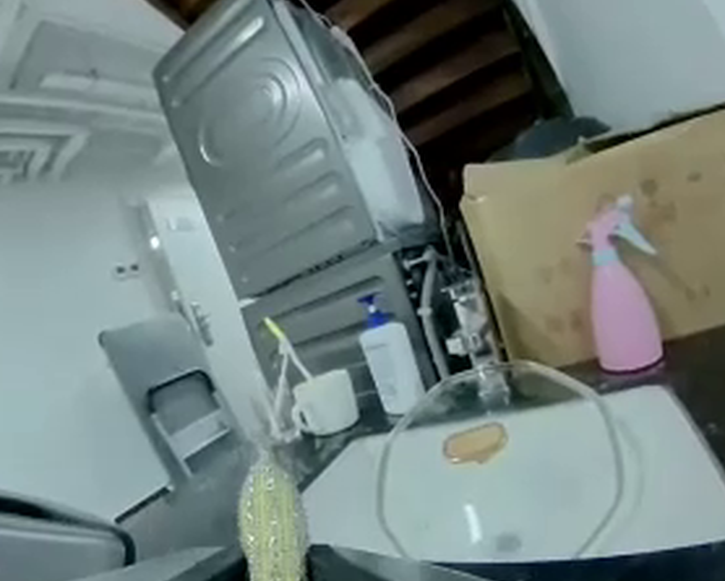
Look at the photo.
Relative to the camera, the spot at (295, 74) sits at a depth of ninety-five centimetres.
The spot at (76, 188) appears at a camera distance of two hundred twenty centimetres.
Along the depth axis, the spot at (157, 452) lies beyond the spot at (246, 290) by seventy-four centimetres.
